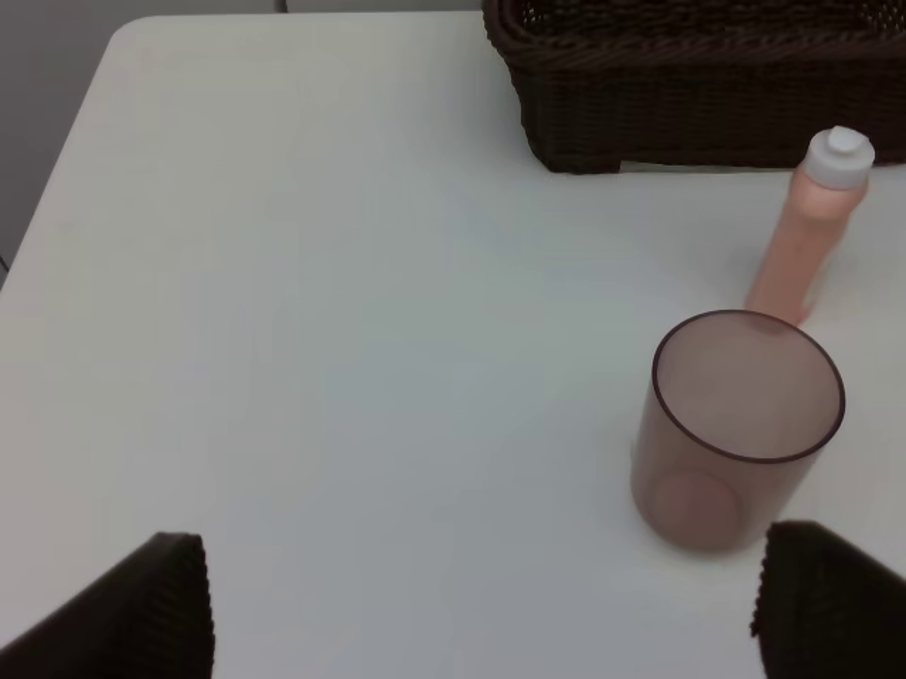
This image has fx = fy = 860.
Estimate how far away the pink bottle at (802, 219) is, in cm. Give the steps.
Real size ~ 3.0 cm
Edges: (782, 210), (841, 238)
Apparent size = sqrt((841 - 782)**2 + (238 - 210)**2) = 65 px
Depth = focal length * real size / apparent size = 860 * 3.0 / 65 = 39.7 cm
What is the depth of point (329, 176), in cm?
55.8
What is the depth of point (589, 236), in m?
0.51
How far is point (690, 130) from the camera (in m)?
0.51
